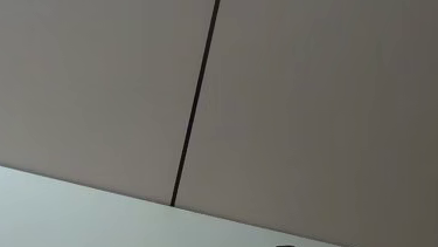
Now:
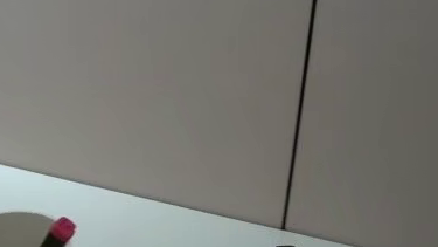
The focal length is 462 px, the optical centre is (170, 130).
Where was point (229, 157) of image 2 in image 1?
[121, 131]
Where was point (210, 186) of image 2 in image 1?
[99, 161]
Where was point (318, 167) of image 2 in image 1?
[213, 147]
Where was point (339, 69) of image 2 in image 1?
[244, 47]
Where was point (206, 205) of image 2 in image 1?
[92, 181]
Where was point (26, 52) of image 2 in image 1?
out of view
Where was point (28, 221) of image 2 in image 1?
out of view
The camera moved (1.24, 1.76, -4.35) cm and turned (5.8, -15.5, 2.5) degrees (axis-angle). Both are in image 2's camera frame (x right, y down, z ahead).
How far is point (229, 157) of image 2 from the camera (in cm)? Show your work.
Match in image 1: (121, 131)
Lens distortion: small
Corrected for the turn = (121, 131) rotated by (-5.8, 15.5, -2.5) degrees = (248, 178)
Shift in y = 178 - 157 = 21 px
Pixels from centre = 178 - 130 = 48 px
Depth = (focal length * move down - pixels from centre * move ahead) / shift = (462 * 1.76 - 48 * (-4.35)) / 21 = (813.12 - (-208.8)) / 21 = 1021.92 / 21 = 48.7 cm
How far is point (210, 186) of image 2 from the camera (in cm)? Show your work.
Match in image 1: (99, 161)
Lens distortion: small
Corrected for the turn = (99, 161) rotated by (-5.8, 15.5, -2.5) degrees = (227, 209)
Shift in y = 209 - 186 = 23 px
Pixels from centre = 209 - 130 = 79 px
Depth = (focal length * move down - pixels from centre * move ahead) / shift = (462 * 1.76 - 79 * (-4.35)) / 23 = (813.12 - (-343.65)) / 23 = 1156.77 / 23 = 50.3 cm
